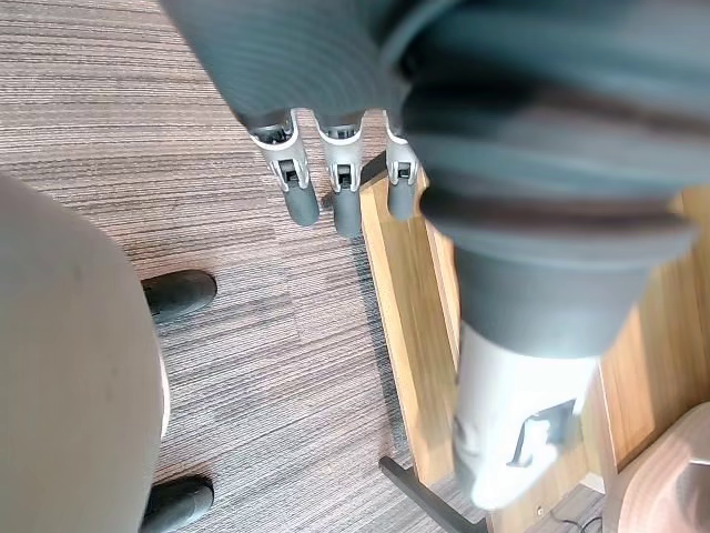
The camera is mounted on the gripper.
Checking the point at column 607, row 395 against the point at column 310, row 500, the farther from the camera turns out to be the point at column 310, row 500.
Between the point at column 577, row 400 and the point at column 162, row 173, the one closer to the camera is the point at column 577, row 400.
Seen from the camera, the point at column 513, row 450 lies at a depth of seven centimetres.
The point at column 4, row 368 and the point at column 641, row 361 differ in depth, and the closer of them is the point at column 4, row 368.
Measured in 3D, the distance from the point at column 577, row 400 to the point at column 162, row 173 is fifty-eight centimetres.
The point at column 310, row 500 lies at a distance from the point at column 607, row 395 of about fifty-three centimetres.
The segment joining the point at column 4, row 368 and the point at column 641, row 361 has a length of forty-one centimetres.
